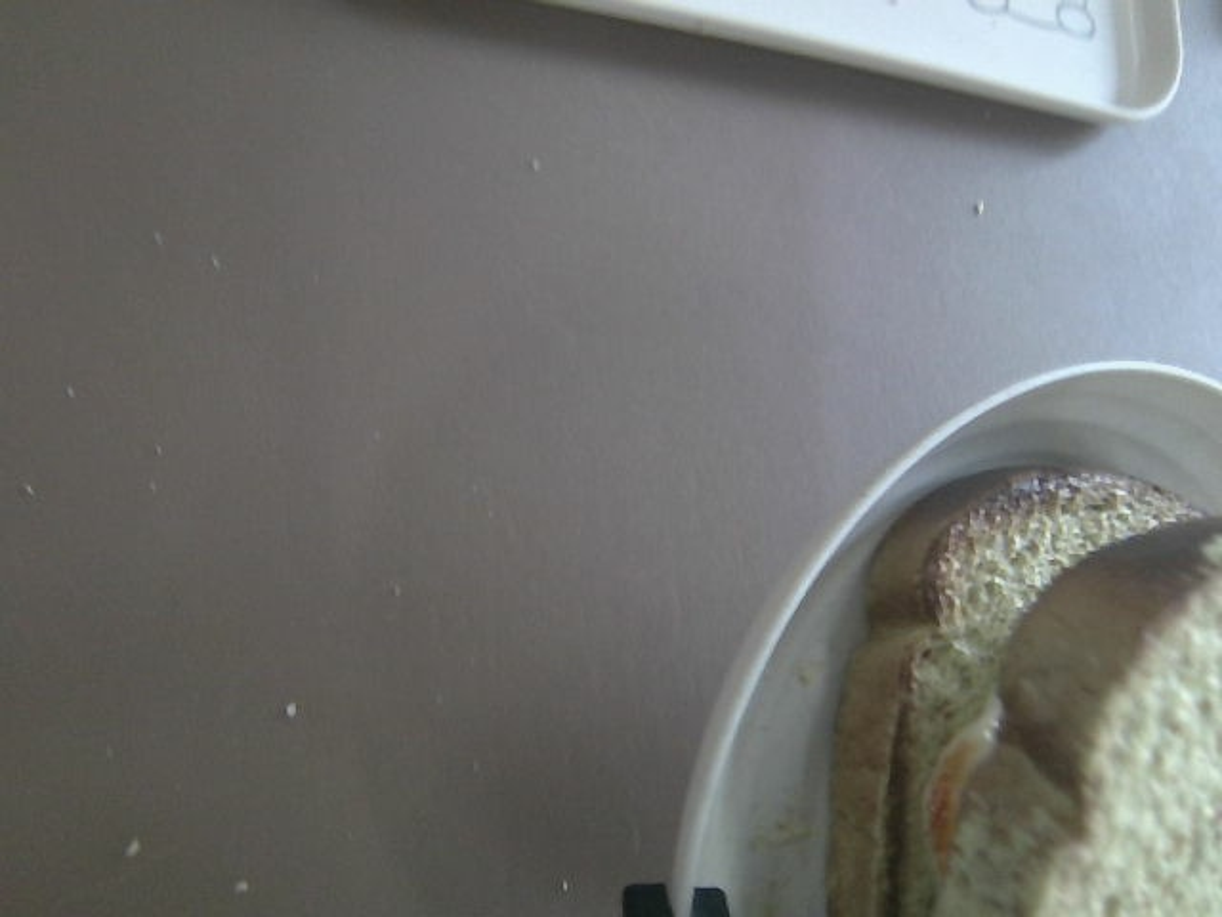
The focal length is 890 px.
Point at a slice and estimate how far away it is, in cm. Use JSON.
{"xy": [965, 562], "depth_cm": 16.2}
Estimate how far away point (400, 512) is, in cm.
22.5
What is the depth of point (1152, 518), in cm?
17.6
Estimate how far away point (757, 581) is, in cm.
25.8
